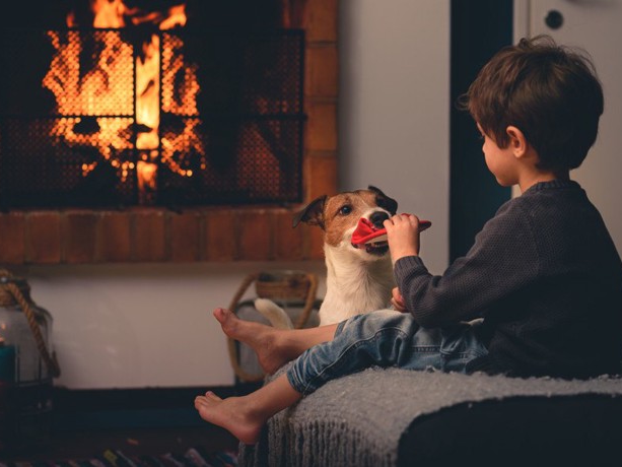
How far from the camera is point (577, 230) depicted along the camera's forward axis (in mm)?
1826

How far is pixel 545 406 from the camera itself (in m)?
1.58

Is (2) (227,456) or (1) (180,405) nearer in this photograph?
(2) (227,456)

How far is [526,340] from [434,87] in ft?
5.61

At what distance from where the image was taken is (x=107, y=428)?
324 cm

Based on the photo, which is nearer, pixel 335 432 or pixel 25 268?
pixel 335 432

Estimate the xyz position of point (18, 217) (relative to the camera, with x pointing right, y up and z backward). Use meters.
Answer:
(-0.87, 0.05, -3.21)

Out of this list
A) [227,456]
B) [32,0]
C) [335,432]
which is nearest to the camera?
[335,432]

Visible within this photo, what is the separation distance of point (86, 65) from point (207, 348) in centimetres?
95

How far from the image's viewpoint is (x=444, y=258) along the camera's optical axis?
11.3 ft

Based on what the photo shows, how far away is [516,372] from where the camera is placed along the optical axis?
6.09 feet

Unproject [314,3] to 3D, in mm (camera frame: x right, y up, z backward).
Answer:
(9, 699, -3270)

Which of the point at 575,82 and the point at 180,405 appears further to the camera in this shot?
the point at 180,405

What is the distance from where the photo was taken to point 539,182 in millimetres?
1926

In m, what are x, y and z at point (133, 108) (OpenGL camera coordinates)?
(-0.54, 0.38, -3.29)

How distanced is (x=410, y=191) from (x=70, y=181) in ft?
3.48

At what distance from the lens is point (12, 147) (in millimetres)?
3289

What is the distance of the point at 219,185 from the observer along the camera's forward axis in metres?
3.38

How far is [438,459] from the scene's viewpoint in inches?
58.4

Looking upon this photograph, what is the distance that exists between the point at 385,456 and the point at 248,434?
570 millimetres

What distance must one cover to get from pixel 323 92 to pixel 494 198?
2.34 feet

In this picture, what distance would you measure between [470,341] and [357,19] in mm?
1651

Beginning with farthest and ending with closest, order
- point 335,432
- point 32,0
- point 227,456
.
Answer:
point 32,0 > point 227,456 > point 335,432
